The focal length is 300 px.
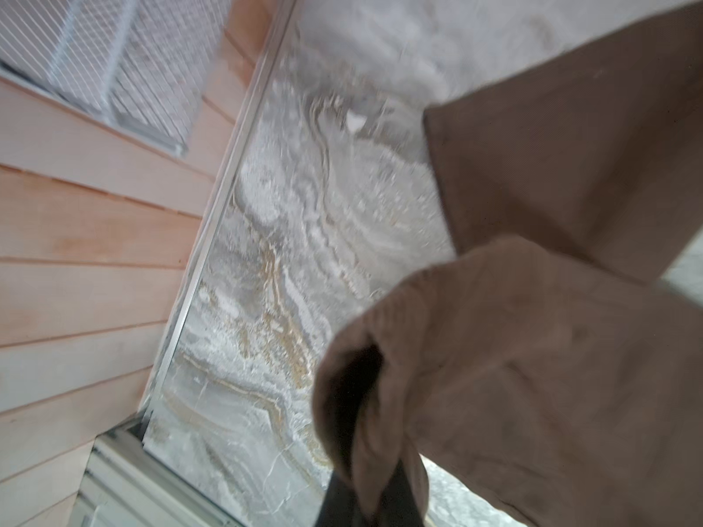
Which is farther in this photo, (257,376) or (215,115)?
(215,115)

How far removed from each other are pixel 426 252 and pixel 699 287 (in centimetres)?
20.0

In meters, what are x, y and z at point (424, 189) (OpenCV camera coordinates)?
(0.067, -0.063, 0.266)

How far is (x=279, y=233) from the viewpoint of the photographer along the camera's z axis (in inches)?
12.13

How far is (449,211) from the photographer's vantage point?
0.257m

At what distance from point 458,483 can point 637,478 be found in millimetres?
130

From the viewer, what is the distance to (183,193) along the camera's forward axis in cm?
35.4

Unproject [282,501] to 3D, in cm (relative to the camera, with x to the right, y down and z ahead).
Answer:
(-6.9, 22.5, 29.7)

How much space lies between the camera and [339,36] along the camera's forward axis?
296 millimetres

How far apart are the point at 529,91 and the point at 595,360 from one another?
21.0cm

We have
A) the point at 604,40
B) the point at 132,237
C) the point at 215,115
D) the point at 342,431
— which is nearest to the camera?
the point at 342,431

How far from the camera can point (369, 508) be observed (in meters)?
0.063

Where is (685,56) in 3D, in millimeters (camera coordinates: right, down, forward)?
(248, -144, 211)

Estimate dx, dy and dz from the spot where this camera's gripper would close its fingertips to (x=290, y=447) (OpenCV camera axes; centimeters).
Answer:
(-6.4, 11.9, 20.4)

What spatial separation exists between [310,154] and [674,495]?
15.33 inches

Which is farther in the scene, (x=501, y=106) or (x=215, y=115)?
(x=215, y=115)

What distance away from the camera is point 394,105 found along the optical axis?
27.8 cm

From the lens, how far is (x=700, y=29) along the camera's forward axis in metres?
0.210

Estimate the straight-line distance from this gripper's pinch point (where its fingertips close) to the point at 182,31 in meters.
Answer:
0.187

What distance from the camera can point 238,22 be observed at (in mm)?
336

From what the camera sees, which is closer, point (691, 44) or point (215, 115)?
point (691, 44)

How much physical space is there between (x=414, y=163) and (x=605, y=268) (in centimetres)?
17.1

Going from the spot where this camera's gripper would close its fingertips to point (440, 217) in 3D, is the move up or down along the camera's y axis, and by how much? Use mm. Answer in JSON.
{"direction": "up", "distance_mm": 92}

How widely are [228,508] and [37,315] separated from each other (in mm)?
251

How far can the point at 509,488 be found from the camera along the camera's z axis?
0.731 ft

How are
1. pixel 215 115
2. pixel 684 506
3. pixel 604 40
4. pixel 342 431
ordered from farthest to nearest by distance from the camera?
pixel 215 115, pixel 604 40, pixel 684 506, pixel 342 431

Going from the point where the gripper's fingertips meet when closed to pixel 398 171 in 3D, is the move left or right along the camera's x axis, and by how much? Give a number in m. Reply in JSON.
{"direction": "right", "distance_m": 0.040}
